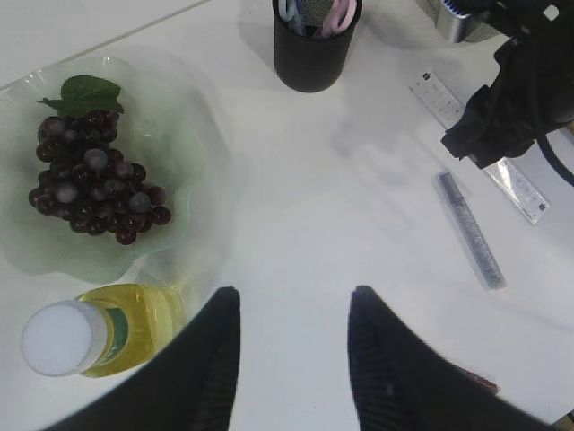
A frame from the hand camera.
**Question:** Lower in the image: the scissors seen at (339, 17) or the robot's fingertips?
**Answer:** The robot's fingertips

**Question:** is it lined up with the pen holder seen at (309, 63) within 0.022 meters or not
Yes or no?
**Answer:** No

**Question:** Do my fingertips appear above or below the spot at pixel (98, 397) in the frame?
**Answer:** Above

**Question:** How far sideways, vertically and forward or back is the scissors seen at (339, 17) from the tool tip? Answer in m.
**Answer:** Right by 0.043 meters; up by 0.083 meters; forward by 0.335 meters

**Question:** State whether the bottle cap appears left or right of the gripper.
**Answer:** Left

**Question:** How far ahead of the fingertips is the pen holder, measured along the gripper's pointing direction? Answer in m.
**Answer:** About 0.359 meters

